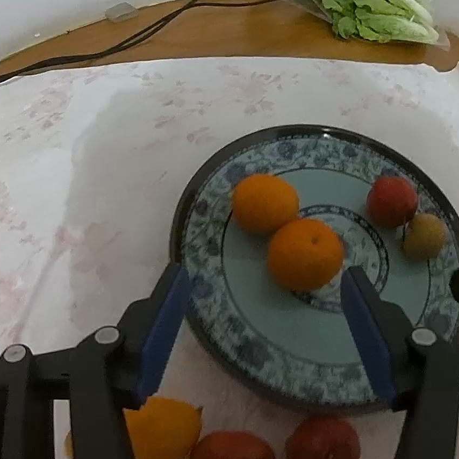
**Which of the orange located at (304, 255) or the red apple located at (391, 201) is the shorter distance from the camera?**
the orange

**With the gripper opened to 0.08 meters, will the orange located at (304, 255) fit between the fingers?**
yes

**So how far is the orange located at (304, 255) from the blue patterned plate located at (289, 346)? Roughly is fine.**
around 0.05 meters

